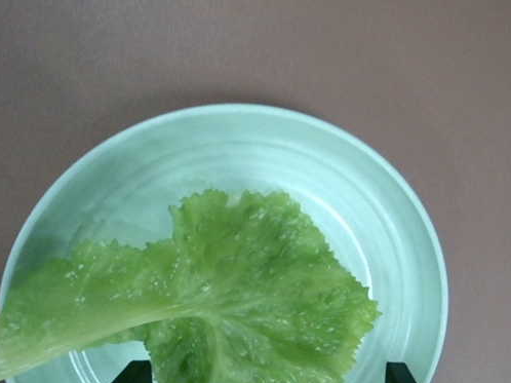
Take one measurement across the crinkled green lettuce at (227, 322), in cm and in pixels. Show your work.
Real span ~ 15.1 cm
Endpoints: (43, 264), (353, 362)
Span in pixels = sqrt((353 - 43)**2 + (362 - 264)**2) = 325 px
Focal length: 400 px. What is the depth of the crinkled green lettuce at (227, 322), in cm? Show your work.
Depth = focal length * real span / span in pixels = 400 * 15.1 / 325 = 18.6 cm
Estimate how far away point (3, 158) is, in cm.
17.0
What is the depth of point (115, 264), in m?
0.170
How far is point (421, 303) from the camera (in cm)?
20.0
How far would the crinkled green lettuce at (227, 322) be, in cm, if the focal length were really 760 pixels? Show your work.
Depth = focal length * real span / span in pixels = 760 * 15.1 / 325 = 35.3 cm
